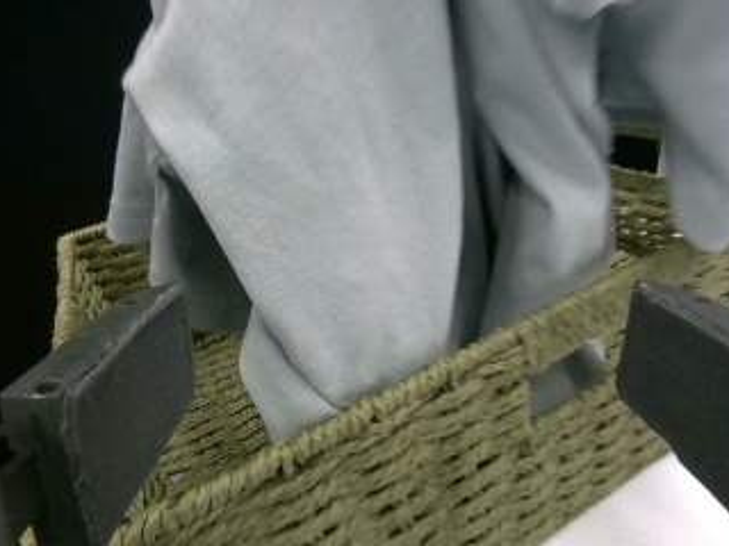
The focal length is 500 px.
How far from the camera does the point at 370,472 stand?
15.0 cm

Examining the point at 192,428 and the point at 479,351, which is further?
the point at 192,428

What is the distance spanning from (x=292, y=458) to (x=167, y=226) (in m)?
0.080

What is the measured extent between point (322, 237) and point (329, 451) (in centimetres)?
6.0

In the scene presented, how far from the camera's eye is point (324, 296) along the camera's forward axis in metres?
0.144

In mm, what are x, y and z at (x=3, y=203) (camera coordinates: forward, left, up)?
(685, 504, 97)

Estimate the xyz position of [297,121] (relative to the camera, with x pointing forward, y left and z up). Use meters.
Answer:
(0.129, 0.018, 0.040)

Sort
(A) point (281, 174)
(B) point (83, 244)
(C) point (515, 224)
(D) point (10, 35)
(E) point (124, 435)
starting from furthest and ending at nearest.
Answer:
(D) point (10, 35)
(B) point (83, 244)
(C) point (515, 224)
(A) point (281, 174)
(E) point (124, 435)

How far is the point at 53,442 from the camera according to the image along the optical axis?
61 millimetres

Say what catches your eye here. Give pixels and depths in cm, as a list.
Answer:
- cloth (361,205): 14.2 cm
- basket wall (429,453): 15.6 cm

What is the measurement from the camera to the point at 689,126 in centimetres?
15.0

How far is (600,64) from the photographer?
0.161 m

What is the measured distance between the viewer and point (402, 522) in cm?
16.4

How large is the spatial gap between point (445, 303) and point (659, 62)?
9.6 centimetres

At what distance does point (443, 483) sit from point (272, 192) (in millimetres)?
111

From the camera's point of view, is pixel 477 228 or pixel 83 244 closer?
pixel 477 228

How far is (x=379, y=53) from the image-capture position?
0.440 feet

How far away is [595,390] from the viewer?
7.42 inches
